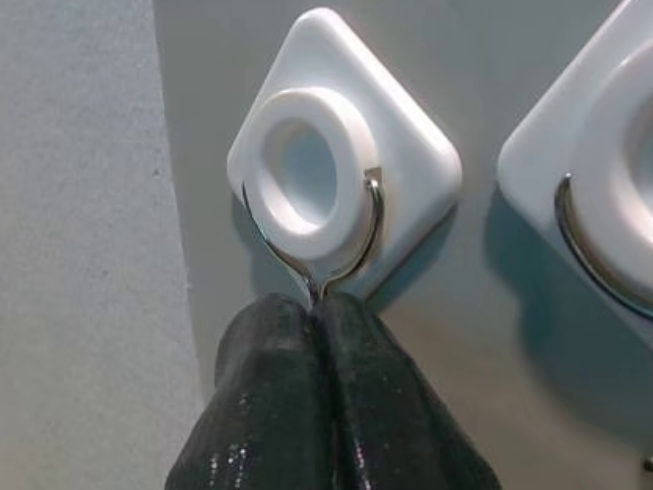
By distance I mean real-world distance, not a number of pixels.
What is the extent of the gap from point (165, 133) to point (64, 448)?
0.509ft

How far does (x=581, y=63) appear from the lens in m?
0.081

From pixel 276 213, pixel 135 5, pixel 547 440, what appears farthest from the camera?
pixel 135 5

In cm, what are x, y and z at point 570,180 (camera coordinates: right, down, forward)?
(3.0, -0.8, 8.2)

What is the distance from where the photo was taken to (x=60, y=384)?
23.5 cm

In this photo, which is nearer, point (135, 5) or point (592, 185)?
point (592, 185)

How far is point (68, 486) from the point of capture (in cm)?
25.0

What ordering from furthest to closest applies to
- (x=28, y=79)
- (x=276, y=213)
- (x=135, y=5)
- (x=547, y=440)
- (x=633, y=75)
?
(x=28, y=79), (x=135, y=5), (x=276, y=213), (x=547, y=440), (x=633, y=75)

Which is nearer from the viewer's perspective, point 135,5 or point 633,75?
point 633,75

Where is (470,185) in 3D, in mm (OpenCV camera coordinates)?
(21, -9, 99)

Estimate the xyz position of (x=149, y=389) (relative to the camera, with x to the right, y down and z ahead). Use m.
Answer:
(-0.053, 0.043, 0.185)

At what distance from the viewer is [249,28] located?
128 mm

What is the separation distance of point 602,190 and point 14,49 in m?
0.198

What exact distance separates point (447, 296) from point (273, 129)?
4.3 centimetres

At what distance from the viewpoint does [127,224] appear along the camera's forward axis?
17.8cm

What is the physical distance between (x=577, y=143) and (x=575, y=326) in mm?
25

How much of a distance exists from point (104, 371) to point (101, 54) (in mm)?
101

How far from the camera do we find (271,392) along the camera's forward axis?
0.226 ft

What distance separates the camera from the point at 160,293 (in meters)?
0.171

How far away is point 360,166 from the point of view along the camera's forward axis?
0.337 feet

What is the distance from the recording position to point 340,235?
0.108 m

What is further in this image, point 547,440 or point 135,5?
point 135,5
